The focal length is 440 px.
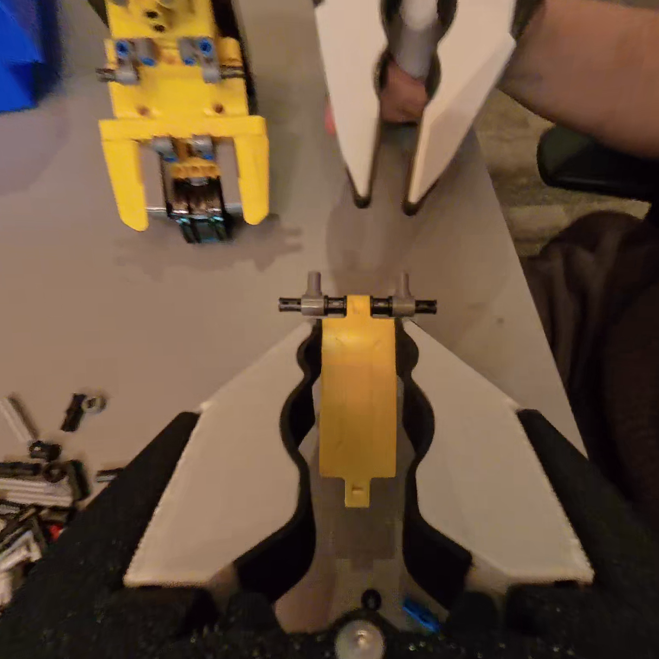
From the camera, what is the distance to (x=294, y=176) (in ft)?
0.83

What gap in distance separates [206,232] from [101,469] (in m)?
0.11

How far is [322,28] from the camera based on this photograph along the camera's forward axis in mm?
155

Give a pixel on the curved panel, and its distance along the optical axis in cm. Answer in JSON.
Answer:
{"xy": [357, 401], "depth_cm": 13.7}

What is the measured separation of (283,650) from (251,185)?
0.20 meters

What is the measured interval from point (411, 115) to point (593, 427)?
0.21 m

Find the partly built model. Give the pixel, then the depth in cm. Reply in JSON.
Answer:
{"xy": [179, 83], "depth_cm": 20.6}

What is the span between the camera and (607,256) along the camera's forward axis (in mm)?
345

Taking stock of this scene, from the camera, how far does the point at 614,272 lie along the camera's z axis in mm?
336

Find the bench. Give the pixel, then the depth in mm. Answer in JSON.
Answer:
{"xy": [11, 298], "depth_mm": 216}

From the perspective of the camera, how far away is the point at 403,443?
182 millimetres

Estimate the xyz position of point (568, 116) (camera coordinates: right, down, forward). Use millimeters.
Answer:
(171, -148, 311)

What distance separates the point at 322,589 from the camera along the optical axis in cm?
15.5

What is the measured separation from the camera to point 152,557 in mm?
65

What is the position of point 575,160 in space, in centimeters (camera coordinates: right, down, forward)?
(22.0, -14.8, 38.6)

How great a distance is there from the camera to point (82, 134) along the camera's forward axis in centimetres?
26.8
